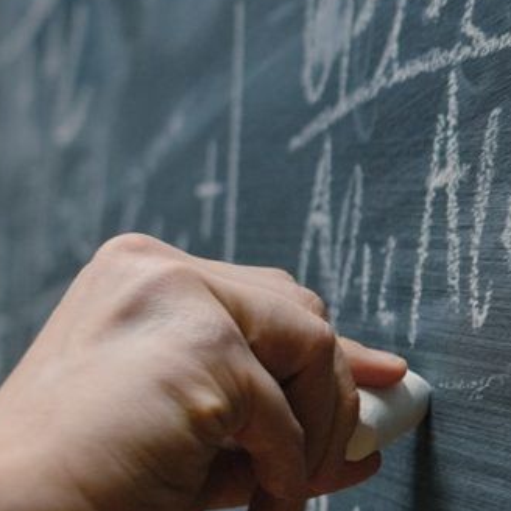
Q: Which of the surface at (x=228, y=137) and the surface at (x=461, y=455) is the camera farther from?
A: the surface at (x=228, y=137)
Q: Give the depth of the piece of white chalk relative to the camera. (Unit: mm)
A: approximately 389 millimeters
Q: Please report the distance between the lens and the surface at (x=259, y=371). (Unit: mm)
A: approximately 365 millimeters
